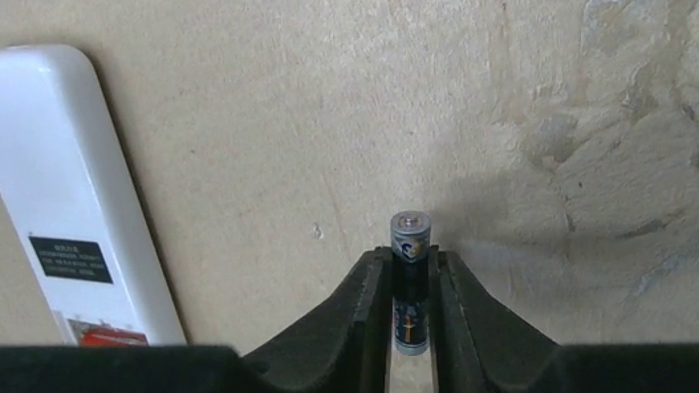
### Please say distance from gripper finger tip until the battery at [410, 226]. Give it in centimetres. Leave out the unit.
1.3

